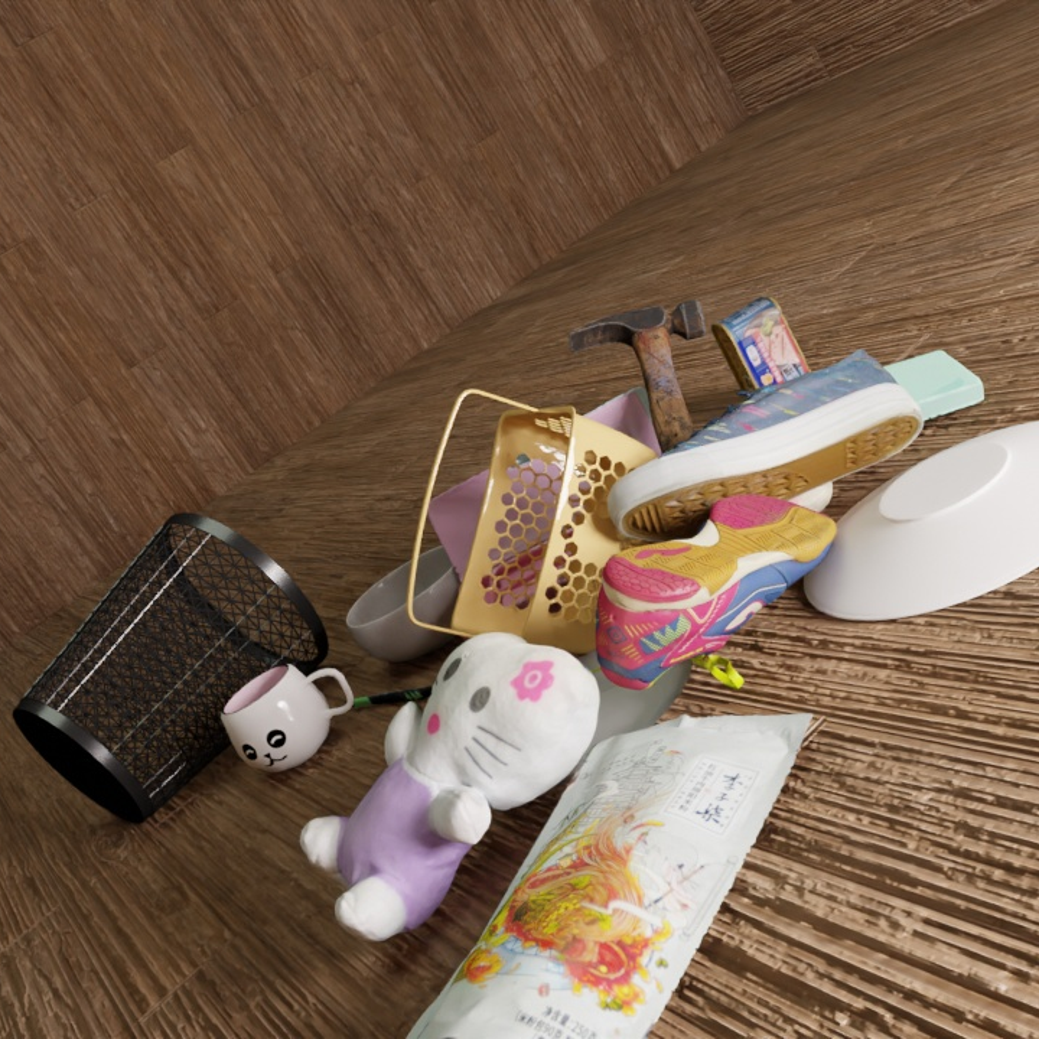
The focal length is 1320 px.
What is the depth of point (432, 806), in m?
0.776
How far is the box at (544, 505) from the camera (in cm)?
115.4
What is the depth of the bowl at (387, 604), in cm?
125.1
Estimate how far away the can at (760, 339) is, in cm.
131.0
